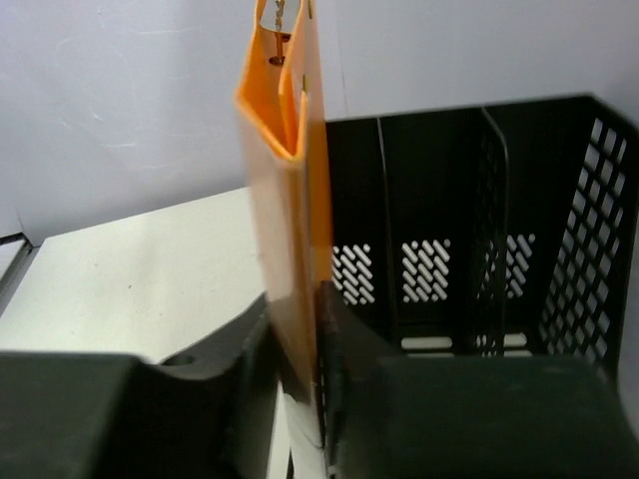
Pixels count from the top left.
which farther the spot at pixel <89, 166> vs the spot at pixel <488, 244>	the spot at pixel <89, 166>
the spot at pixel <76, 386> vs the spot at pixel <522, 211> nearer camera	the spot at pixel <76, 386>
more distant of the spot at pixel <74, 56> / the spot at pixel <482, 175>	the spot at pixel <74, 56>
